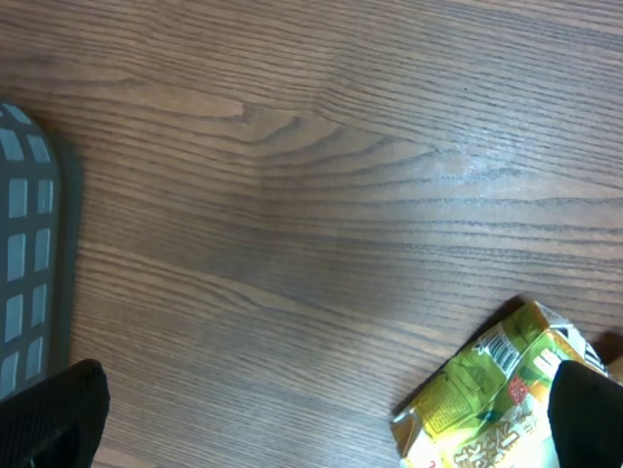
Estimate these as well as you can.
Question: am i right that the spot at (557, 319) is further from camera than the spot at (297, 310)
Answer: No

Question: Find the real distance, not the image one, between the spot at (569, 436) and the spot at (557, 319). Give it in mm. Answer in a sentence.
Answer: The 3D distance between the spot at (569, 436) and the spot at (557, 319) comes to 208 mm.

Question: What depth would a depth sensor at the camera report for the spot at (20, 103)? Give it in mm. Answer in a sentence.
Answer: Measured from the camera, the spot at (20, 103) is 316 mm away.

Question: dist the spot at (297, 310) to the spot at (123, 343)? Give it in mm. Answer in a sentence.
Answer: In the real scene, the spot at (297, 310) and the spot at (123, 343) are separated by 141 mm, point to point.

Question: the depth at the spot at (304, 425)? Give it in mm. Answer in a sentence.
Answer: Along the camera's viewing axis, the spot at (304, 425) is 314 mm out.

Question: Nearer to camera: the spot at (569, 436), or the spot at (125, 293)? Answer in a sentence.
Answer: Comparing the spot at (569, 436) and the spot at (125, 293), the smaller distance from the camera belongs to the spot at (569, 436).

